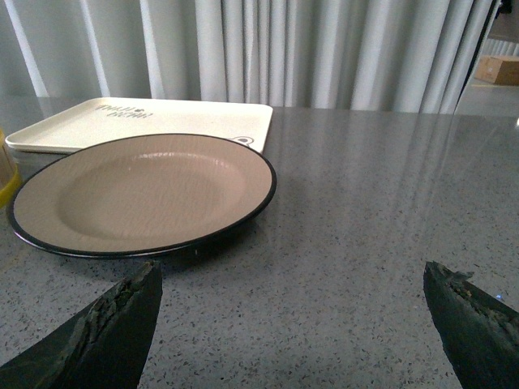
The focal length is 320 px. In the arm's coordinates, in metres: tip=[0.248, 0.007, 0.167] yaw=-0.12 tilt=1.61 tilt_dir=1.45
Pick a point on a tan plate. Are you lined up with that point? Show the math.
Tan plate: pixel (148, 194)
Where the gripper would land, going straight down: below the image
Gap right in the image ~ -0.121 m
Gap up in the image ~ 0.211 m
Image right, in the arm's axes = (cos(yaw), sin(yaw)) = (cos(-0.12), sin(-0.12)) = (0.993, -0.120)
Image up, in the arm's axes = (-sin(yaw), cos(yaw)) = (0.120, 0.993)
Move = gap right * image right + gap up * image up = -0.121 * (0.993, -0.120) + 0.211 * (0.120, 0.993) = (-0.095, 0.224) m
Target = tip + move = (0.248, 0.007) + (-0.095, 0.224) = (0.153, 0.231) m
Distance to move = sqrt((-0.095)**2 + 0.224**2) = 0.243 m
Lined up (within 0.02 m)? 0.243 >= 0.02, so no
